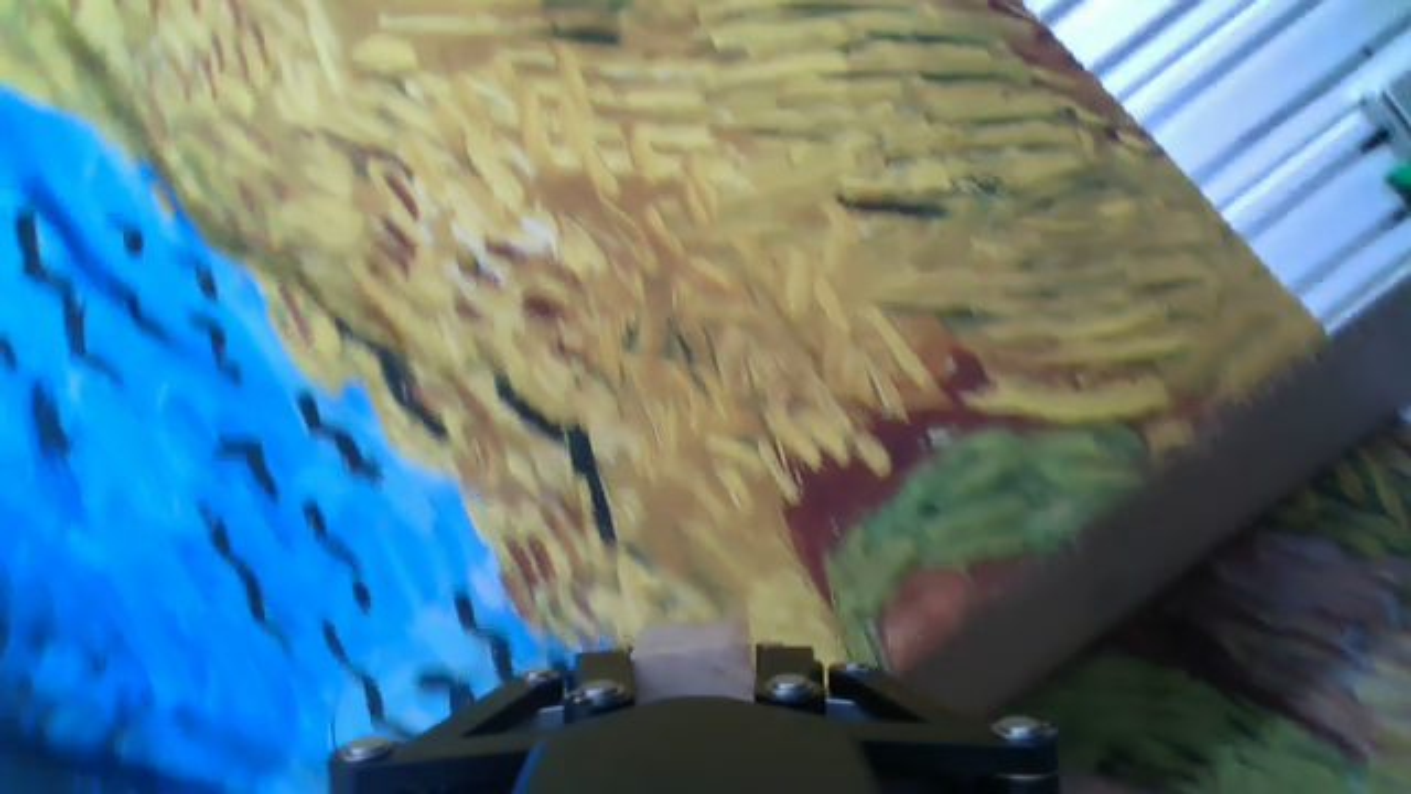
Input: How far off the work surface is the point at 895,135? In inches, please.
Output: 0.0
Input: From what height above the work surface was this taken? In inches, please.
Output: 22.1
